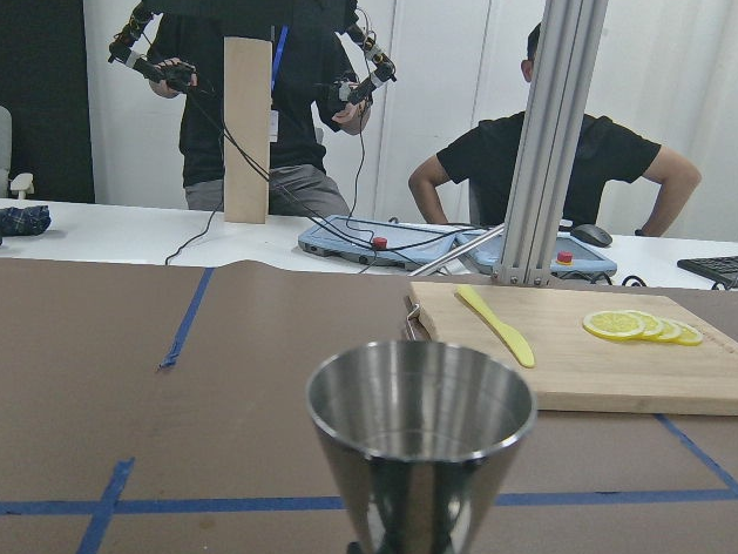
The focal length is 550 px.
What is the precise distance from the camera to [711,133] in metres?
2.384

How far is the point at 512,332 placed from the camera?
0.522m

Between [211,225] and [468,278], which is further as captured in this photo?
[211,225]

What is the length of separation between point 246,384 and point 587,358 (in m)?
0.302

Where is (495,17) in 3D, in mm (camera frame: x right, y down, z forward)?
(557, -1144, 2406)

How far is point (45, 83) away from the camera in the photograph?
211.5 centimetres

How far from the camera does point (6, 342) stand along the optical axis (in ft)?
1.514

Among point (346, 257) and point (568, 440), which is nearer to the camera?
point (568, 440)

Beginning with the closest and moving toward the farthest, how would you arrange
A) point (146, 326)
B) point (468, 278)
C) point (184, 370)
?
point (184, 370) → point (146, 326) → point (468, 278)

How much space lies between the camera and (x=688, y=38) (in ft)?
7.846

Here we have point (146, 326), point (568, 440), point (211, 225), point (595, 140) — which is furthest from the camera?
point (595, 140)

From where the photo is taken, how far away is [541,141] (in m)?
0.642

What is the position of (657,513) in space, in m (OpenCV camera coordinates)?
(0.181, 0.148, 0.339)

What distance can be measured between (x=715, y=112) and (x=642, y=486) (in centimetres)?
253.6

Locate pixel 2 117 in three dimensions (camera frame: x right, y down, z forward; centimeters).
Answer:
(-138.0, -60.0, 205.1)

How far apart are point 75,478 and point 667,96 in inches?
112.72

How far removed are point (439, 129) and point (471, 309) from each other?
2.109 metres

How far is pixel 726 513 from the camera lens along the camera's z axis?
34.5 centimetres

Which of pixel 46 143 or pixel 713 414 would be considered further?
pixel 46 143

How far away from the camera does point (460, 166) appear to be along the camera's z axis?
1760 millimetres

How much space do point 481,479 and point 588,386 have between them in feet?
1.057

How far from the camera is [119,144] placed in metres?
2.345

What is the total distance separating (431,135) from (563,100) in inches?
77.83
